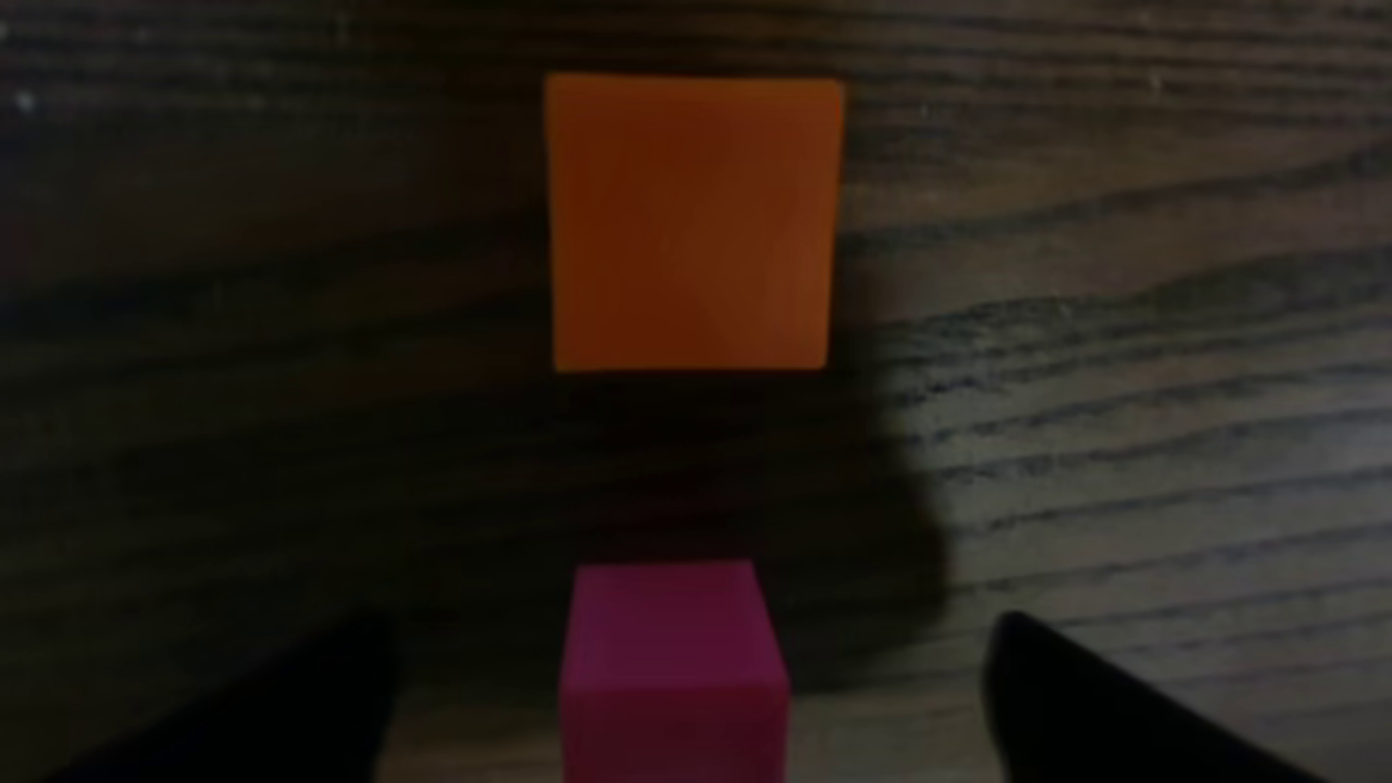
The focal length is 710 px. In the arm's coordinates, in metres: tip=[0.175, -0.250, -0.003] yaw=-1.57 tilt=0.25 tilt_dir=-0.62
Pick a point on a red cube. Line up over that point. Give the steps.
Red cube: pixel (675, 677)
Where the gripper would land: (682, 653)
Gap right in the picture ~ -0.002 m
Gap up in the picture ~ 0.010 m (as if seen from straight overhead; perspective puts the point's pixel below the landing spot)
Picture right, in the arm's axes = (cos(yaw), sin(yaw)) = (cos(-1.57), sin(-1.57)) = (0.001, -1.000)
Picture up, in the arm's axes = (-sin(yaw), cos(yaw)) = (1.000, 0.001)
Move = gap right * picture right + gap up * picture up = -0.002 * (0.001, -1.000) + 0.010 * (1.000, 0.001) = (0.010, 0.002) m
Target = tip + move = (0.175, -0.250) + (0.010, 0.002) = (0.185, -0.248) m
Distance to move = sqrt(0.010**2 + 0.002**2) = 0.010 m
Lined up before moving (within 0.02 m)? 0.010 < 0.02, so yes
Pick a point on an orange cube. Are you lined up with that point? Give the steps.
Orange cube: pixel (692, 159)
Where the gripper would land: (682, 653)
Gap right in the picture ~ 0.001 m
Gap up in the picture ~ 0.064 m
Picture right, in the arm's axes = (cos(yaw), sin(yaw)) = (cos(-1.57), sin(-1.57)) = (0.001, -1.000)
Picture up, in the arm's axes = (-sin(yaw), cos(yaw)) = (1.000, 0.001)
Move = gap right * picture right + gap up * picture up = 0.001 * (0.001, -1.000) + 0.064 * (1.000, 0.001) = (0.064, -0.001) m
Target = tip + move = (0.175, -0.250) + (0.064, -0.001) = (0.239, -0.251) m
Distance to move = sqrt(0.064**2 + (-0.001)**2) = 0.064 m
Lined up (within 0.02 m)? 0.064 >= 0.02, so no
